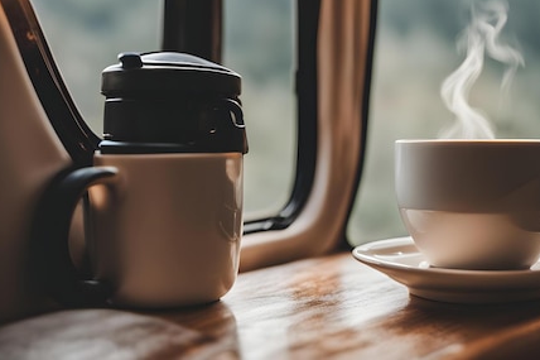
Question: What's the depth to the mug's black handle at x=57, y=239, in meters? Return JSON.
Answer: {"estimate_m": 0.610}

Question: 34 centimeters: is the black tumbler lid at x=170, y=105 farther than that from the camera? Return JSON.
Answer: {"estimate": true}

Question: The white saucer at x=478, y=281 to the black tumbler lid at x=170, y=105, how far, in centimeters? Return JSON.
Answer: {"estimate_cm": 20.7}

